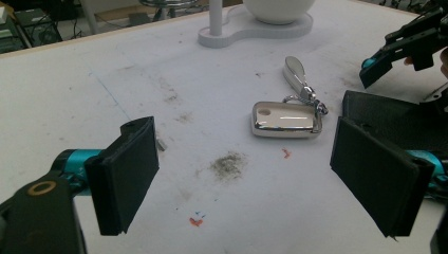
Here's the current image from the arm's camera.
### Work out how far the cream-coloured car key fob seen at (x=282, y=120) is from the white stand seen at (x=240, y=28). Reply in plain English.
It's about 24.7 centimeters.

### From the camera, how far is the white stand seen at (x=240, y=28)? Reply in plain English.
40.0 centimeters.

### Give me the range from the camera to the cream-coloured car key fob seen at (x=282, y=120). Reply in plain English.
Maybe 22.0 centimeters.

